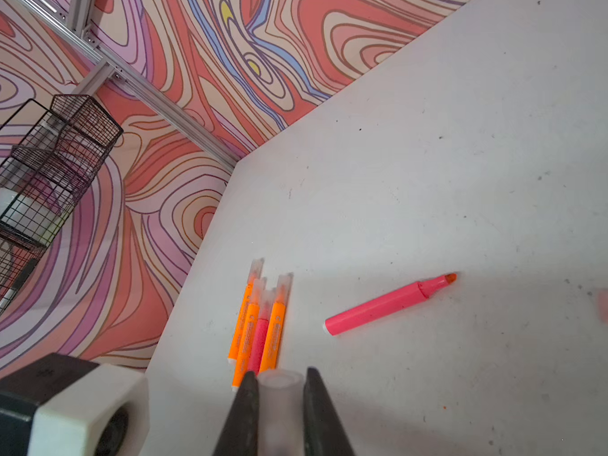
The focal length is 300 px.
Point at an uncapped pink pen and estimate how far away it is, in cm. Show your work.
Location: (385, 305)
Edge pixels: (327, 330), (456, 276)
Size in the image = √((456 - 327)² + (330 - 276)²) = 140 px
Physical size ≈ 11.8 cm
Depth = focal length · physical size / size in the image = 300 · 11.8 / 140 = 25.3 cm
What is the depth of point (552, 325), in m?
0.173
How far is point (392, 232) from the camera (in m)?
0.297
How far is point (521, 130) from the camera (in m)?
0.248
